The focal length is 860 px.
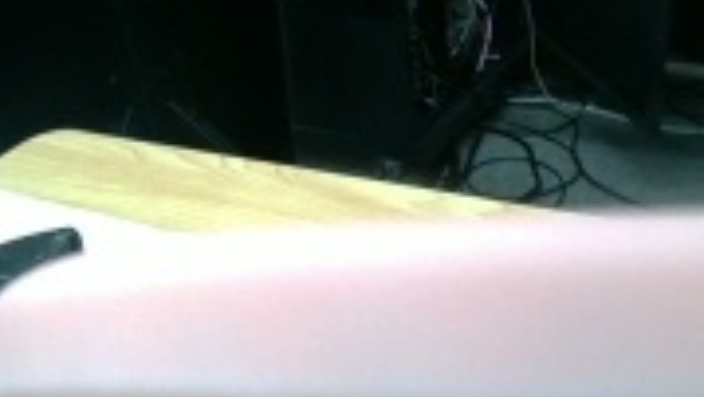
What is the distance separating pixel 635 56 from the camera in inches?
57.88

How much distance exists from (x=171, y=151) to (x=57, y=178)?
0.07 meters

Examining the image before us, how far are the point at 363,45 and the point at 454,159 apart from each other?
37.6 cm

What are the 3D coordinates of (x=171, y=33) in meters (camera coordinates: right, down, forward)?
(-0.291, -0.265, 1.409)

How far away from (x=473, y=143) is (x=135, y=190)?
4.368 feet

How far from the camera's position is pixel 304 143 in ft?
4.90

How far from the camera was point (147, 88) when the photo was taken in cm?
142.1

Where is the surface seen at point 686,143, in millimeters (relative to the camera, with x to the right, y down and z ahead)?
(661, -108, 1677)

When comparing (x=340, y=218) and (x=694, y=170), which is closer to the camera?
(x=340, y=218)

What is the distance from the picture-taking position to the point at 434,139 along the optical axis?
1614 mm

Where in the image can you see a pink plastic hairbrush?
(646, 355)

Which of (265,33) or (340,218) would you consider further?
(265,33)

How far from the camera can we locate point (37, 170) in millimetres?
519

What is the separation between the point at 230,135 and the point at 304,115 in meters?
0.14

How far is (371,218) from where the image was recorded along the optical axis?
42.6 cm

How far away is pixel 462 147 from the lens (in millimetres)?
1741

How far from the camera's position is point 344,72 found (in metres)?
1.44

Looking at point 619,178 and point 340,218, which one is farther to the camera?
point 619,178
